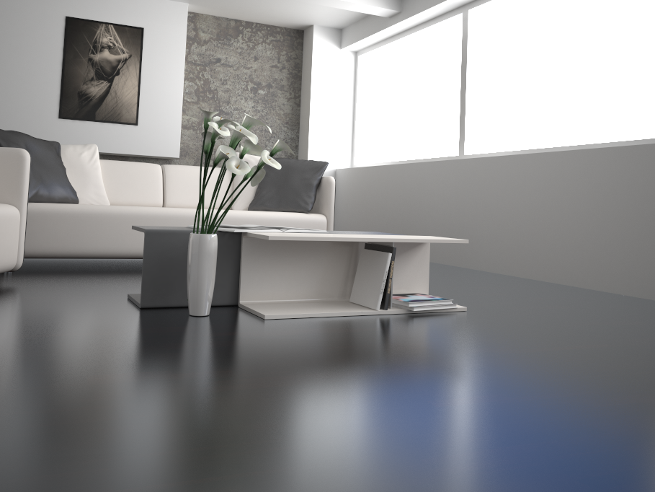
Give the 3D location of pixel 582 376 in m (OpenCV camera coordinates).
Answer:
(0.70, 0.35, 1.83)

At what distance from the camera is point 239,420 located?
52.2 inches

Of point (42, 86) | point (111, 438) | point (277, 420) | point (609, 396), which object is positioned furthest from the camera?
point (42, 86)

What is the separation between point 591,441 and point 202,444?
753mm

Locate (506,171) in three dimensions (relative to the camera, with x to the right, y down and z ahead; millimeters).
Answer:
(1314, -550, 4666)

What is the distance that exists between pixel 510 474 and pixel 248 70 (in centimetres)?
643

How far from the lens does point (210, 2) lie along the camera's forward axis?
248 inches

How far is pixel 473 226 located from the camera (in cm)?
502

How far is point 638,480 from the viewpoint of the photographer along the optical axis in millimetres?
1139

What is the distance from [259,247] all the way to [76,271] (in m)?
1.51

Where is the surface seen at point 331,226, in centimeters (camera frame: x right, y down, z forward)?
(3, -14, 463)

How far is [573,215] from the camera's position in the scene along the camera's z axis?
4105mm

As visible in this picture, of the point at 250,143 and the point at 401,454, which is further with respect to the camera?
the point at 250,143

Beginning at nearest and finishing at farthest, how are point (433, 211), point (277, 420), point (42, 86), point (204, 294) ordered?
point (277, 420) < point (204, 294) < point (433, 211) < point (42, 86)

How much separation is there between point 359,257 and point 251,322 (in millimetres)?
693

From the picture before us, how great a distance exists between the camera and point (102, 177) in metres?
4.43

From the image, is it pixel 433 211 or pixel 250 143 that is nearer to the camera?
pixel 250 143

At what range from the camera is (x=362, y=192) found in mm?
6654

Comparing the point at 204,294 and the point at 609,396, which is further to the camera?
the point at 204,294

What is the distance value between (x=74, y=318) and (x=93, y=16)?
15.4 feet

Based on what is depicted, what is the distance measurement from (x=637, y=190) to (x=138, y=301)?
9.24 feet

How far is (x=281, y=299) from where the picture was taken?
278cm

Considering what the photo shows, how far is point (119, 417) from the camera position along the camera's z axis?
4.29ft
